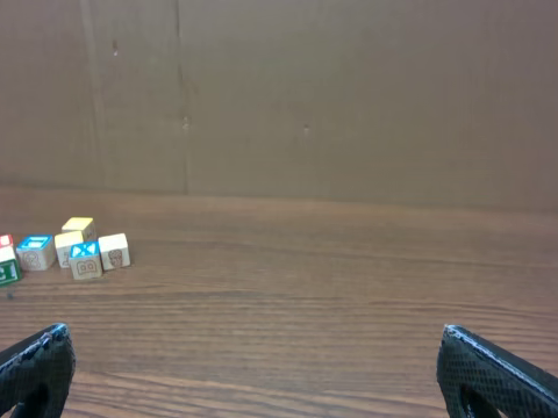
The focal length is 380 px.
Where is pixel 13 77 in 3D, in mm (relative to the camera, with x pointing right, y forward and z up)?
(-427, 572, 212)

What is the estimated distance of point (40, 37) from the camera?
0.545 meters

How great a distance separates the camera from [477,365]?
0.081 metres

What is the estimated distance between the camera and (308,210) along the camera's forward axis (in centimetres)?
59.8

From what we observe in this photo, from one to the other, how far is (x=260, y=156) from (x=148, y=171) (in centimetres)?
19.5

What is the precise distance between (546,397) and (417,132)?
565mm

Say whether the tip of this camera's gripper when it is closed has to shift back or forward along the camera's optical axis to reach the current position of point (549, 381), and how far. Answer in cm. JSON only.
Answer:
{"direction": "back", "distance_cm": 2.7}

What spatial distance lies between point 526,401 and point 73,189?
697 millimetres

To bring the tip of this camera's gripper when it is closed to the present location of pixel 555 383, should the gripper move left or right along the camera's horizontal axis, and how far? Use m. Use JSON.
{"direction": "right", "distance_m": 0.054}

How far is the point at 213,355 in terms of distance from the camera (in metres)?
0.327

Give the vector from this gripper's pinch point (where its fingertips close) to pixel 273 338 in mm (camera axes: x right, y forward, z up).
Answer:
(1, 255, -86)

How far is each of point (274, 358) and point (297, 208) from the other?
1.008 ft

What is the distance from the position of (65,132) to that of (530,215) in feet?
2.505

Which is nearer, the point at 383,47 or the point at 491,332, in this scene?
the point at 491,332

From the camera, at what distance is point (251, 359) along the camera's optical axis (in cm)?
32.6

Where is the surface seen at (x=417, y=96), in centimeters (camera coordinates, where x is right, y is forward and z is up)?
(20.2, 56.2, 16.4)

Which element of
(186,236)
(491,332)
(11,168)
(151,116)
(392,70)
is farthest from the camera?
(11,168)

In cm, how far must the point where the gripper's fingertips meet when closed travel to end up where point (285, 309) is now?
30.1

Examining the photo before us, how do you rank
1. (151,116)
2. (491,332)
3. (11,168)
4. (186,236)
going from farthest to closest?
(11,168) > (151,116) > (186,236) > (491,332)

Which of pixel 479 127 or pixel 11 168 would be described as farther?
pixel 11 168

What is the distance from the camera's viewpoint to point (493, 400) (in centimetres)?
7.7

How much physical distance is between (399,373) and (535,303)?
198 mm

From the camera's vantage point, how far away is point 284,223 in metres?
0.554

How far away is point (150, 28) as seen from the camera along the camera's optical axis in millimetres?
536

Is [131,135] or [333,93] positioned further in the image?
[131,135]

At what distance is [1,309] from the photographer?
361 millimetres

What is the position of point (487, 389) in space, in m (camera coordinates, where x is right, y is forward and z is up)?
(0.042, 0.078, -0.036)
